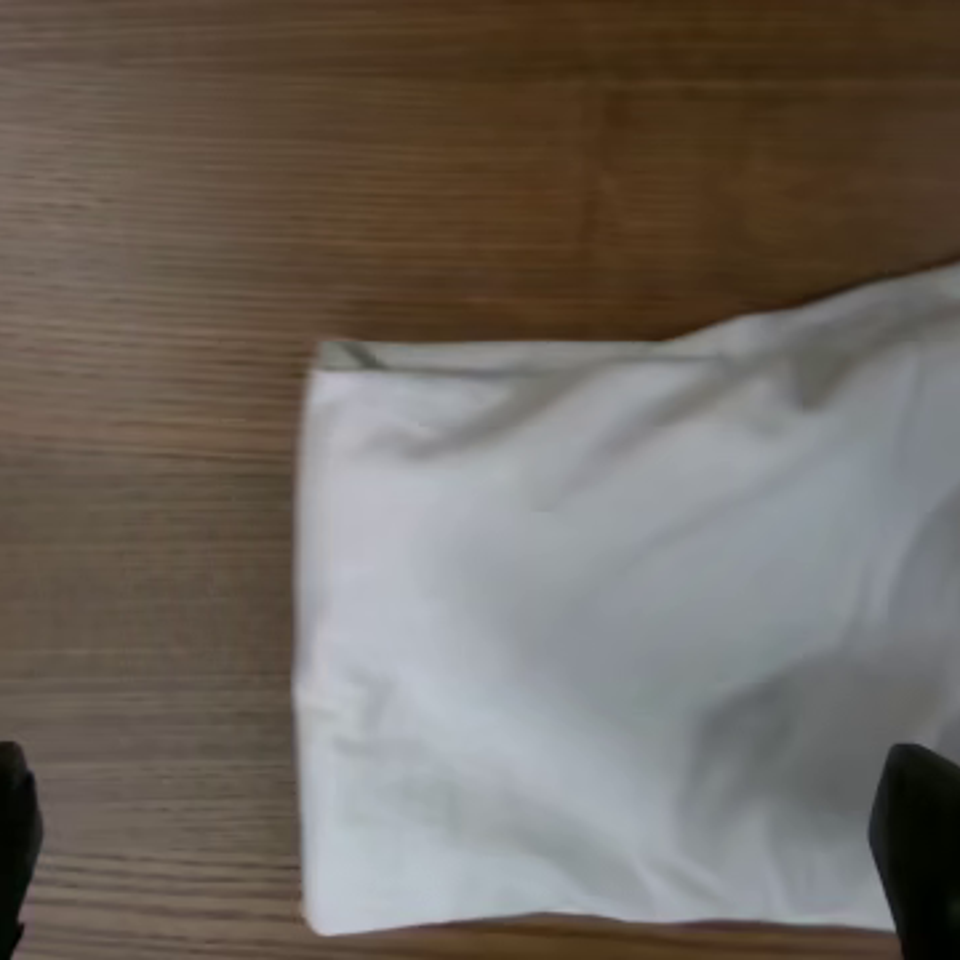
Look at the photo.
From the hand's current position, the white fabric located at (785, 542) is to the right.
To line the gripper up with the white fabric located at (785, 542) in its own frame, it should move 89 mm to the right and 48 mm down.
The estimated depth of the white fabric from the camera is 239 mm.
